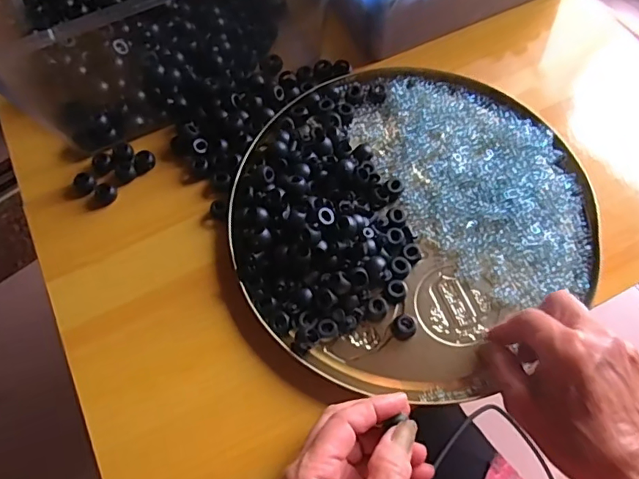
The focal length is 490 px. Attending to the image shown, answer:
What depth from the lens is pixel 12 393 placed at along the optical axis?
0.946m

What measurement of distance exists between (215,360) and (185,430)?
5.3 cm

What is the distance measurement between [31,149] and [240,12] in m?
0.238

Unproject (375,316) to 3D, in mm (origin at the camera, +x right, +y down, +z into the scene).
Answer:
(44, 60, 381)

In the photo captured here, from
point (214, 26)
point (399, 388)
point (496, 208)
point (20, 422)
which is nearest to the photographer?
point (399, 388)

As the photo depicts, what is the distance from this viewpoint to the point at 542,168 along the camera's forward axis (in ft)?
1.347

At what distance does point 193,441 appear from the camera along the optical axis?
1.164 ft

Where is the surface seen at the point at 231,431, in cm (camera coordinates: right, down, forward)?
(-6.5, 14.1, 35.7)

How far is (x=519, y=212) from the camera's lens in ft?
1.308

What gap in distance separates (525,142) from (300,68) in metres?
0.217

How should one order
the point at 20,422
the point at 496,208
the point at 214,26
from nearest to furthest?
the point at 496,208
the point at 214,26
the point at 20,422

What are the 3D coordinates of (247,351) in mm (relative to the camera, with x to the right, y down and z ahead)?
(-56, 87, 377)

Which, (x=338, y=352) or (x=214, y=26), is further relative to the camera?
(x=214, y=26)

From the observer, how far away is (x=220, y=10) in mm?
479

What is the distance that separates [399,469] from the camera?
28.2 cm

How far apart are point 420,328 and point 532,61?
15.72 inches

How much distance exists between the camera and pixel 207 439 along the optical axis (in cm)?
35.5

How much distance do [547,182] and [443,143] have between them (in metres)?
0.092

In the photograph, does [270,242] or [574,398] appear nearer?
[574,398]

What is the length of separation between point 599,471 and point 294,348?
20.2 cm

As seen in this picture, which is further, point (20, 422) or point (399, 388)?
point (20, 422)

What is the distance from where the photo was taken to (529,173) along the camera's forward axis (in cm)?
40.9

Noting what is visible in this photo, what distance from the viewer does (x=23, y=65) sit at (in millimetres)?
432
